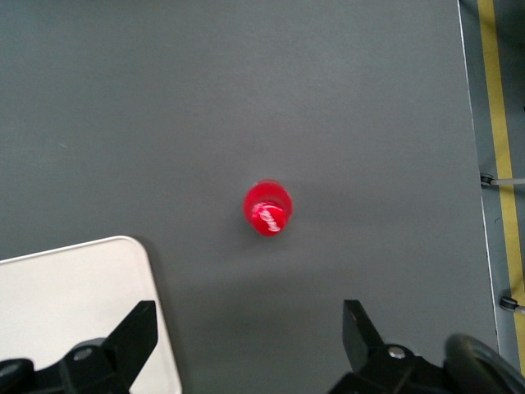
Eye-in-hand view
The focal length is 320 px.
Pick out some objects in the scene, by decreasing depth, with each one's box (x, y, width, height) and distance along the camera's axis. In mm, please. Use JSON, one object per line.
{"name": "white tray", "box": [0, 236, 182, 158], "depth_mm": 432}
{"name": "red bottle", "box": [244, 180, 49, 56], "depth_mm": 252}

